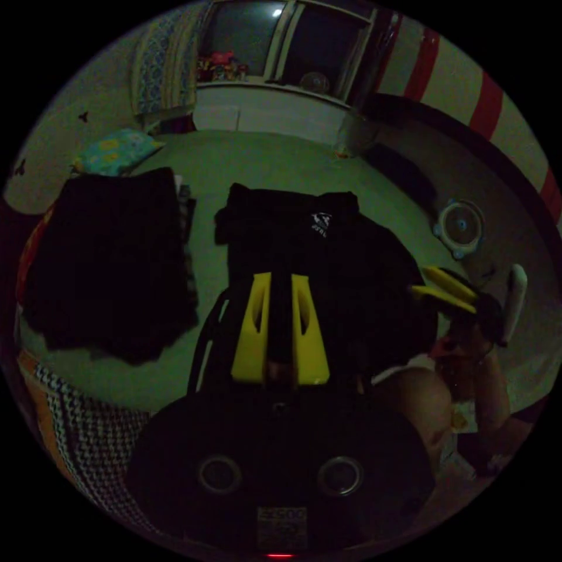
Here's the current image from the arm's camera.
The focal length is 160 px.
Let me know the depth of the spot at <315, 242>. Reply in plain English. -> Along the camera's viewing axis, the spot at <315, 242> is 0.477m out.
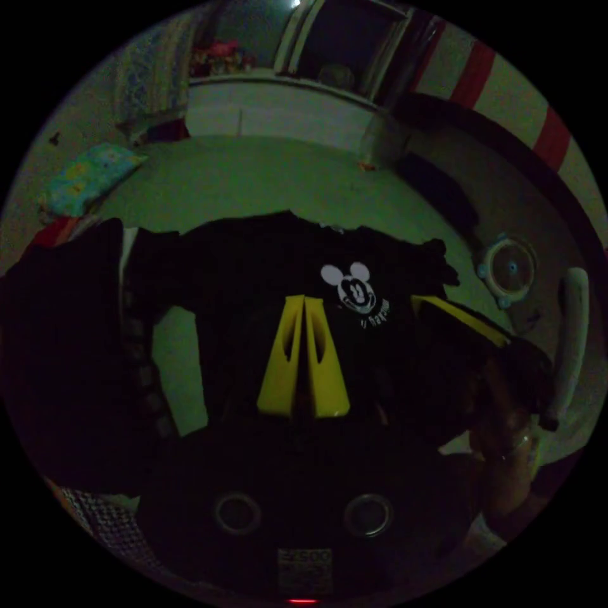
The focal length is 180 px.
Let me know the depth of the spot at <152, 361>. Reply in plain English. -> Along the camera's viewing axis, the spot at <152, 361> is 0.246m out.
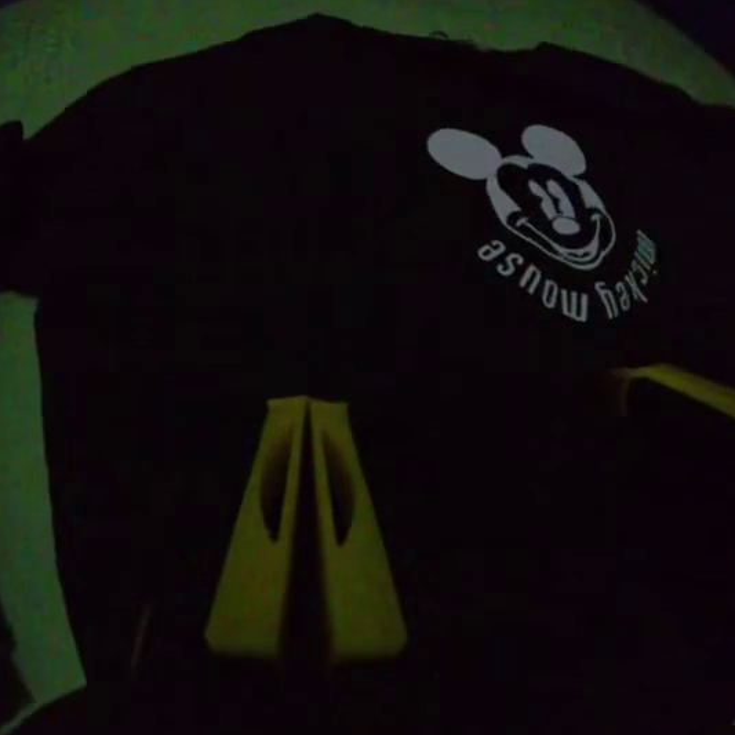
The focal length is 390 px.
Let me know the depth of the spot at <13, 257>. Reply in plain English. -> Along the camera's viewing axis, the spot at <13, 257> is 0.212m out.
